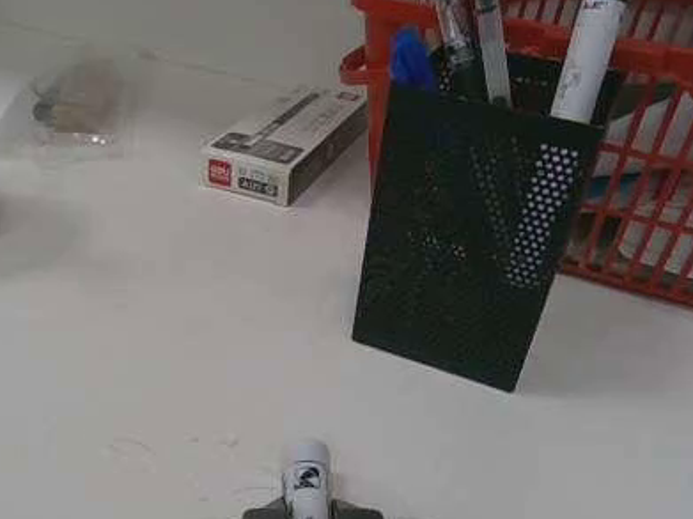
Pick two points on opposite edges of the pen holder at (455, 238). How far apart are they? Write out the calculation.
Real size: about 12.9 cm
Opposite edges: (416, 360), (515, 57)
Apparent size = sqrt((515 - 416)^2 + (360 - 57)^2) = 319 px
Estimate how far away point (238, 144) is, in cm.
40.4
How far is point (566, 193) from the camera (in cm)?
22.7
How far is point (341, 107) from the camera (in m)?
0.458
